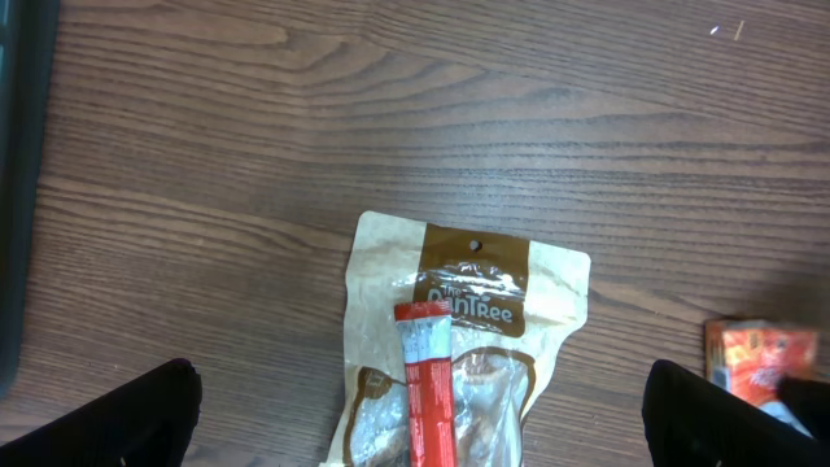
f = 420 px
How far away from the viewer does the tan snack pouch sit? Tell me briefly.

10.5 inches from the camera.

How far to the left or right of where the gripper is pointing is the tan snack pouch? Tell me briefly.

Should be 2.4 inches to the right.

